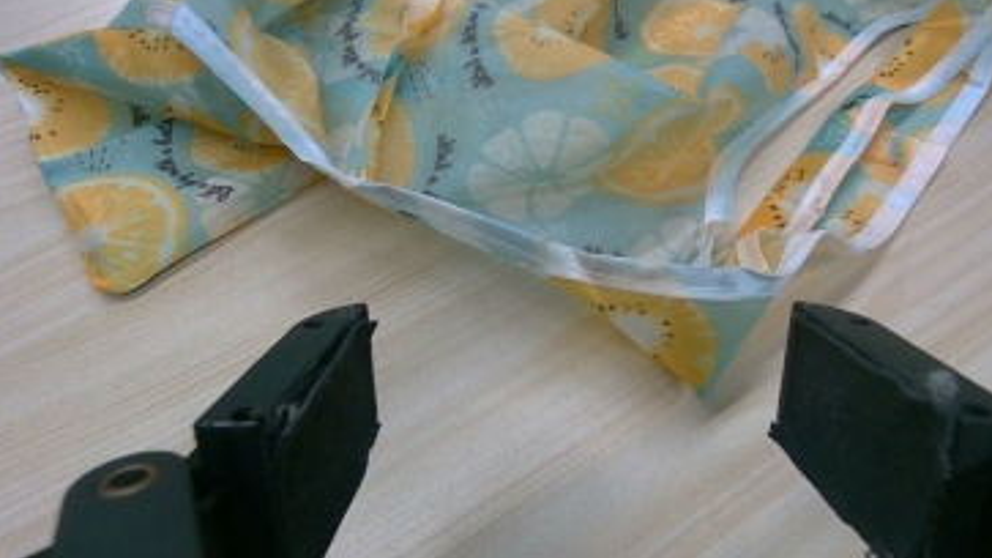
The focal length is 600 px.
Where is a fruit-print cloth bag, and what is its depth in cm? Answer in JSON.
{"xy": [542, 105], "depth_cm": 17.3}
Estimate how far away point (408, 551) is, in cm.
13.4
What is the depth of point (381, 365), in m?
0.161
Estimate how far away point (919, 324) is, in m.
0.168
